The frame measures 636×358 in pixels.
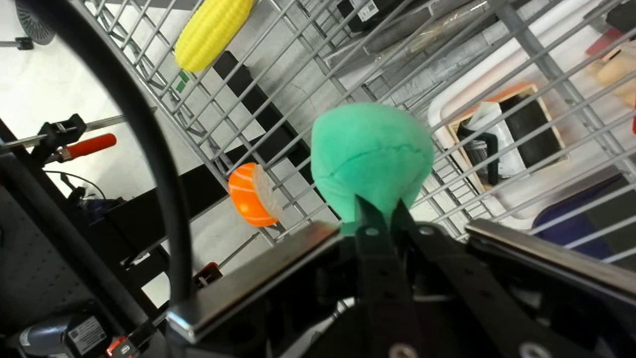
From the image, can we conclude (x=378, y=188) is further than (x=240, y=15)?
No

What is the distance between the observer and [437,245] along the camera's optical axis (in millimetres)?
119

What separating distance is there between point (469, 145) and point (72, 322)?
62.2 cm

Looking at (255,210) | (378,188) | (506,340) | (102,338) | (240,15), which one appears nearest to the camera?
(506,340)

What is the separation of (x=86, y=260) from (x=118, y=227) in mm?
105

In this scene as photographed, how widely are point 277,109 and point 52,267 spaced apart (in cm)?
73.5

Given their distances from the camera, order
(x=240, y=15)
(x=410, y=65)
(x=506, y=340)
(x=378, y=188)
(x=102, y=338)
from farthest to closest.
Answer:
(x=410, y=65), (x=102, y=338), (x=240, y=15), (x=378, y=188), (x=506, y=340)

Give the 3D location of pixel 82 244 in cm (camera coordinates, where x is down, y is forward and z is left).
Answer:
(7.5, 42.9, 27.8)

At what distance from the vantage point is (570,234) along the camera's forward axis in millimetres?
610

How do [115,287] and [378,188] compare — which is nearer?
[378,188]

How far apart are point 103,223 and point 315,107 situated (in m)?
0.68

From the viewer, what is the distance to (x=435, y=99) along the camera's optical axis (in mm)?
676

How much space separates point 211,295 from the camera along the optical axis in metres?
0.10

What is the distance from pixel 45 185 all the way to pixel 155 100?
0.659 ft

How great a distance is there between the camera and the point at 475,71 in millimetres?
633

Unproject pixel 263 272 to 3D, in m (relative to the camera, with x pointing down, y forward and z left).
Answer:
(0.027, 0.107, 0.016)

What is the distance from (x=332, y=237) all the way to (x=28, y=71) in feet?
6.64

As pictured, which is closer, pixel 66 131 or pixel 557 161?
pixel 66 131

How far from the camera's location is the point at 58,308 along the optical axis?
0.45 metres

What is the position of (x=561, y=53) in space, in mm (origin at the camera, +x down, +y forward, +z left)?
(-190, 548, -365)

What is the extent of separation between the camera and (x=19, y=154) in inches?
16.79

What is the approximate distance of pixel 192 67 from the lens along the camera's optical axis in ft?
0.99

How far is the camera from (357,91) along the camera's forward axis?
0.89 metres
